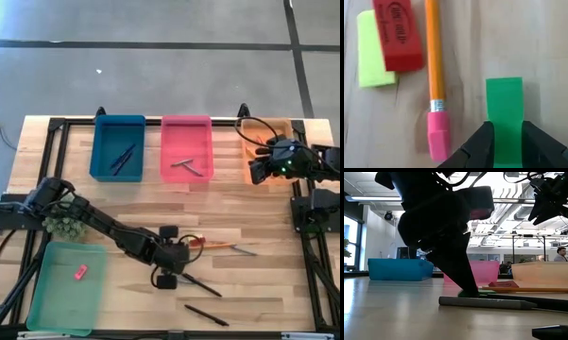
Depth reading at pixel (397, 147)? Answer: About 12.1 centimeters from the camera.
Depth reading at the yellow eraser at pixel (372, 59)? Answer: About 13.1 centimeters from the camera.
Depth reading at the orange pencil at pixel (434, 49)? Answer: About 12.3 centimeters from the camera.
